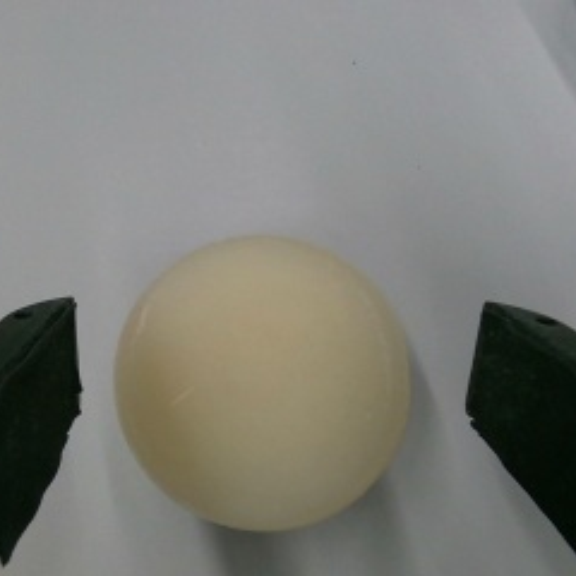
### Estimate the distance between the camera and the round cream soap bar at pixel (262, 380). (in inches) Answer in a sentence.
The round cream soap bar at pixel (262, 380) sits 4.3in from the camera.

### How wide does the hand have to open to take the round cream soap bar at pixel (262, 380) (inches)? Answer in a sentence.
The real width of the round cream soap bar at pixel (262, 380) is roughly 2.5in.

